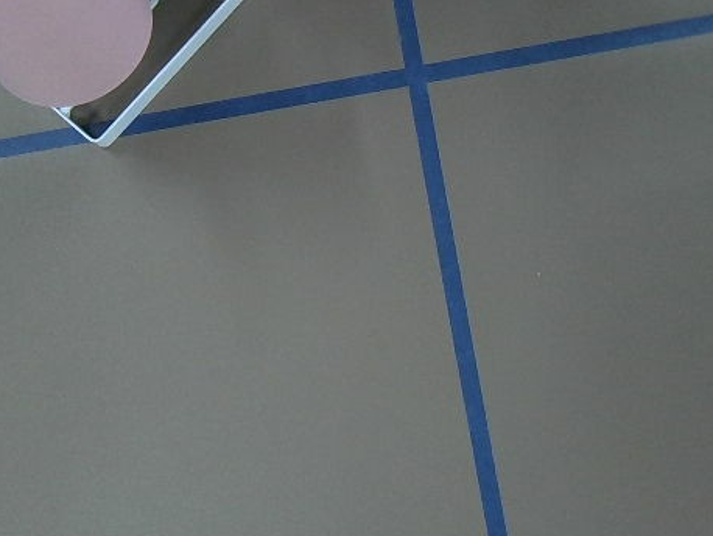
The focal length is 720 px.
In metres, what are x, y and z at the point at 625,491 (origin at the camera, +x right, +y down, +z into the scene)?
(0.140, 0.116, 0.380)

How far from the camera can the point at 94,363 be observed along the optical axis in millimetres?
380

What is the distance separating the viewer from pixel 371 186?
1.259ft

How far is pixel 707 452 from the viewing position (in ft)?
1.250

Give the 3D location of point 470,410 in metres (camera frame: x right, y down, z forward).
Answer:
(0.060, 0.075, 0.381)

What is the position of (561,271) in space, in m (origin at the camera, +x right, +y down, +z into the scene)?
(0.108, 0.002, 0.383)

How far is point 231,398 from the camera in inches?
14.98

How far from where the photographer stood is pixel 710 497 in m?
0.380

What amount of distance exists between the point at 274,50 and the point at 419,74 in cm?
7.8

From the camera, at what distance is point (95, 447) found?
1.244 ft

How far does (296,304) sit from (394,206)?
7.3cm

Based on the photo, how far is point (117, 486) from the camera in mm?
379

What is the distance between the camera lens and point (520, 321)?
382 mm

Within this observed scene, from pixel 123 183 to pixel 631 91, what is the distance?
273mm

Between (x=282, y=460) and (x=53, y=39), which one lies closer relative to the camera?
(x=53, y=39)

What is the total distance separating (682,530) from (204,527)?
0.249 metres

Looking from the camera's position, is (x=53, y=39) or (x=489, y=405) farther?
(x=489, y=405)

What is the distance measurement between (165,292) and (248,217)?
0.193 feet

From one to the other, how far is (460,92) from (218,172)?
0.442 ft

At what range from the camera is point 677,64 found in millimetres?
386
